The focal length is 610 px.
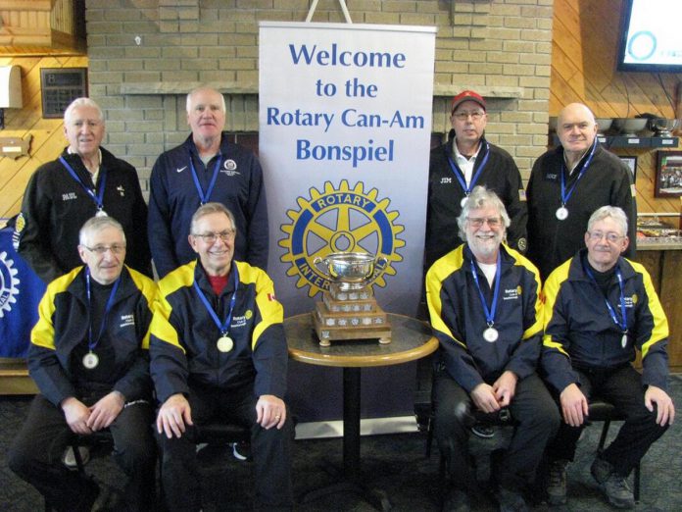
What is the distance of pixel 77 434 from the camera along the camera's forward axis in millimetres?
2277

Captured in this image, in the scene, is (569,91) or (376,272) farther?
(569,91)

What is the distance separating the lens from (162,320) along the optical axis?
2.36 metres

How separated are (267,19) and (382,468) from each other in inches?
104

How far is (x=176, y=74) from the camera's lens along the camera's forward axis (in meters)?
3.68

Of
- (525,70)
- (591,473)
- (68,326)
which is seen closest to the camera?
(68,326)

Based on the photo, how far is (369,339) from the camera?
2.50 meters

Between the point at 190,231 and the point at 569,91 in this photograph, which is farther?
the point at 569,91

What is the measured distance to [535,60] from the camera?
384 centimetres

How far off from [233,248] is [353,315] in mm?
563

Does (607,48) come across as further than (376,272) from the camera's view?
Yes

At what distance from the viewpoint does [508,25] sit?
3797mm

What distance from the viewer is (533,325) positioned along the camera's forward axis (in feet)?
8.43

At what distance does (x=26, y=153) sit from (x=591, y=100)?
13.4 ft

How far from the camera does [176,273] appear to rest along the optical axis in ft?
8.00

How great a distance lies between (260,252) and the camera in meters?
2.81

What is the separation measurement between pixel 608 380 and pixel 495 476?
0.64 meters

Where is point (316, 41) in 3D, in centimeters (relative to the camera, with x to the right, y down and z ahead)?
(-12, -100, 286)

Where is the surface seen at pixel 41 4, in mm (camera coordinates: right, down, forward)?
(-1713, -1438, 3494)

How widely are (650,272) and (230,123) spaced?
288 cm

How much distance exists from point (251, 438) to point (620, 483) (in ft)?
5.21

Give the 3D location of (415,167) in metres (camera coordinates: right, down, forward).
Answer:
(0.37, -0.44, 3.03)

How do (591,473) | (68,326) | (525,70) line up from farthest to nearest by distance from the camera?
(525,70), (591,473), (68,326)
